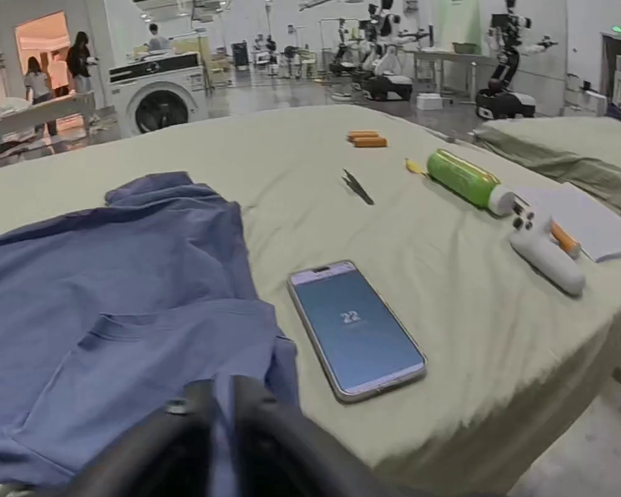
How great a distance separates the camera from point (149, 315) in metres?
0.294

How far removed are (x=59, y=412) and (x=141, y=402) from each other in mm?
67

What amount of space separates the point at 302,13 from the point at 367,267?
8225 millimetres

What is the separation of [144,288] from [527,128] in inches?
68.58

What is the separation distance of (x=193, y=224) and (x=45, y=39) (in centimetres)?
769.1

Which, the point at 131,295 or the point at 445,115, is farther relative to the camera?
the point at 445,115

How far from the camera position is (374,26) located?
4909mm

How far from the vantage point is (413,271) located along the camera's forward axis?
1.187ft

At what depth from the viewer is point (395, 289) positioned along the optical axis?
0.339 metres

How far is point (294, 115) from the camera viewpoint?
43.72 inches

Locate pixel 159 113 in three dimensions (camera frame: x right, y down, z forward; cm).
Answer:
(-95.5, -88.7, 202.3)

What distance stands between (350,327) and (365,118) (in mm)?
866

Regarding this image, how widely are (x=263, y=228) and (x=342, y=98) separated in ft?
16.867

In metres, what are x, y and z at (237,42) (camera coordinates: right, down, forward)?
(-1.410, -4.547, 6.796)

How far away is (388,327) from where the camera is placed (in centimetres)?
29.1

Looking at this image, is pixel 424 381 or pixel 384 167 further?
pixel 384 167

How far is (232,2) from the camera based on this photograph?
250.16 inches

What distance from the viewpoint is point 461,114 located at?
3.955 meters

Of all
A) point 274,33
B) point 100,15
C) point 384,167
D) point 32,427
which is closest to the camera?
point 32,427

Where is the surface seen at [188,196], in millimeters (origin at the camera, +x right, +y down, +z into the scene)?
(-182, -79, 505)

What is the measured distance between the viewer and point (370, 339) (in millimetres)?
279

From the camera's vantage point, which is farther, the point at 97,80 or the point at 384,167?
the point at 97,80

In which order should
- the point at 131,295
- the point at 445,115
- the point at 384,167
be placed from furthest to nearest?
the point at 445,115 → the point at 384,167 → the point at 131,295
